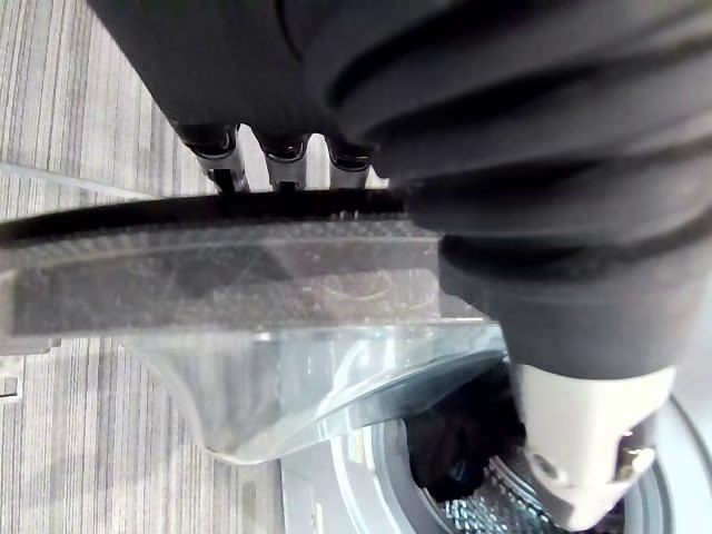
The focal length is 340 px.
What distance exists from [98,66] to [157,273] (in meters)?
0.72

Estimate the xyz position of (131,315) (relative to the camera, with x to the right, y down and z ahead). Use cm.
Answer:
(-6.5, 1.1, 9.4)

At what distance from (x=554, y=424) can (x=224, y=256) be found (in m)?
0.10

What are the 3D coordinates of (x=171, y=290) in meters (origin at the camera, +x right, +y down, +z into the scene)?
(-0.053, 0.004, 0.093)

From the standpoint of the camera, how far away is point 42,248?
0.341 feet

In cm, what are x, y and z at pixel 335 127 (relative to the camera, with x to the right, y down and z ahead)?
(-0.8, -3.8, 8.6)

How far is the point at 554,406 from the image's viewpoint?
0.248 feet

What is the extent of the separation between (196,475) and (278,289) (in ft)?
2.17

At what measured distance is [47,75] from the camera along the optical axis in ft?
1.72

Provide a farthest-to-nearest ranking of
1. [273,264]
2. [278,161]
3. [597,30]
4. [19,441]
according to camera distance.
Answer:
1. [19,441]
2. [278,161]
3. [273,264]
4. [597,30]

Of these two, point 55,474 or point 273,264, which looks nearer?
point 273,264

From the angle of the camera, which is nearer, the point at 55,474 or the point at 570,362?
the point at 570,362

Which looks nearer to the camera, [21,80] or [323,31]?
[323,31]

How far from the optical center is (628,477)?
96mm

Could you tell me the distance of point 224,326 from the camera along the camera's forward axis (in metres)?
0.10

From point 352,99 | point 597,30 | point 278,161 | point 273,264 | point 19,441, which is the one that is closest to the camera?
point 597,30

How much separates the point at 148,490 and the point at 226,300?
25.48 inches

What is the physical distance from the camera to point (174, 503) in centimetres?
57.2

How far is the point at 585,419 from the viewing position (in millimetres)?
73

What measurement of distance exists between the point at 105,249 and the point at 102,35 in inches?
29.02

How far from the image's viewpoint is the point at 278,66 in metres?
0.07

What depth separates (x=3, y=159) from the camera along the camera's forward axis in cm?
48.1

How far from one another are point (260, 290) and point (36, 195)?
0.62 metres
